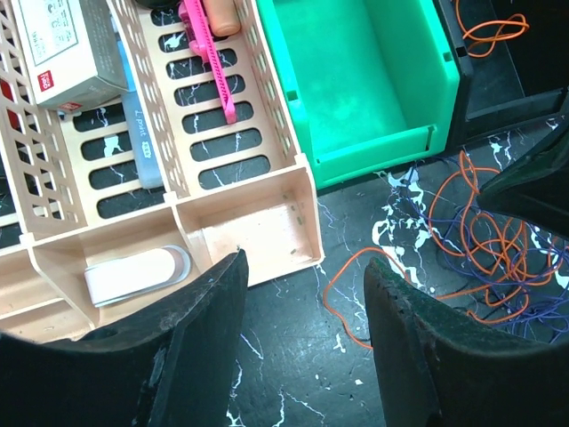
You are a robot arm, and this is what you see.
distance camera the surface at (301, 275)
Looks like 12 inches.
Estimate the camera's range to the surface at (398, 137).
I'd estimate 11 inches.
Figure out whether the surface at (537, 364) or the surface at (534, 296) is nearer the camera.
The surface at (537, 364) is nearer.
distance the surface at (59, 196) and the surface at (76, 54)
About 4 inches, straight-line.
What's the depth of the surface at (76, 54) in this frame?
It's roughly 11 inches from the lens.
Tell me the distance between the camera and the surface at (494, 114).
The depth is 12 inches.
